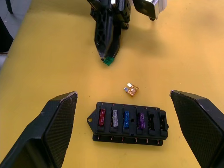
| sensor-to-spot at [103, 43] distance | 201 millimeters. |
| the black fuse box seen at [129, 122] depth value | 166 millimeters. |
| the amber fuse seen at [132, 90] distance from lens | 210 millimeters. |
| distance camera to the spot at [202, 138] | 69 millimeters. |
